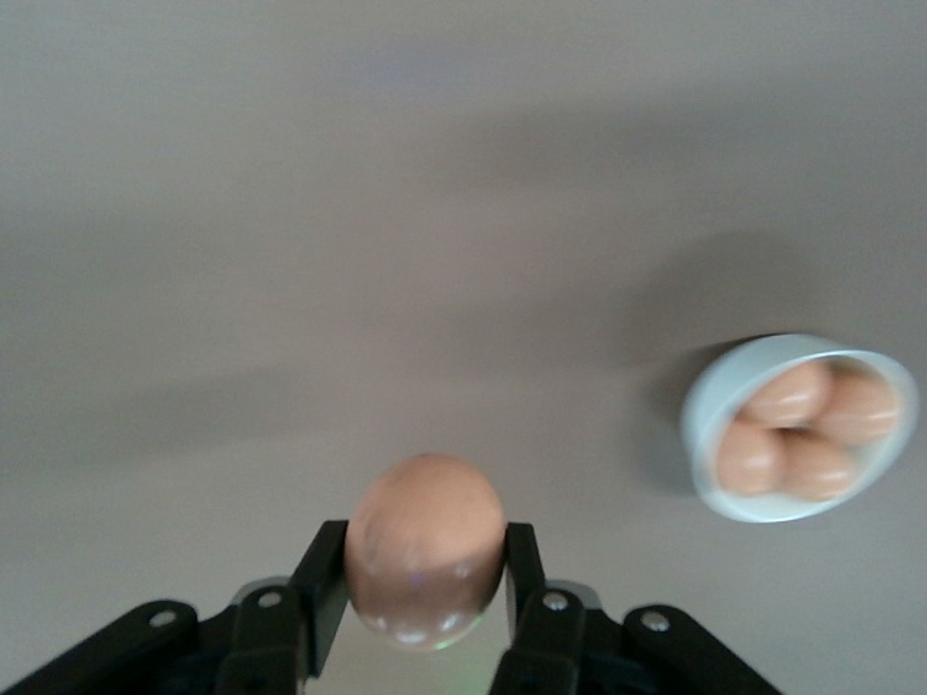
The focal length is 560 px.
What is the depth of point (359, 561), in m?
0.137
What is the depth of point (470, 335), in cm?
30.9
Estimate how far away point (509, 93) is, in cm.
25.5
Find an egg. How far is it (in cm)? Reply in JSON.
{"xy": [423, 548], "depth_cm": 13.5}
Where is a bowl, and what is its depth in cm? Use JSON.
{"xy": [800, 427], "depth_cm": 32.1}
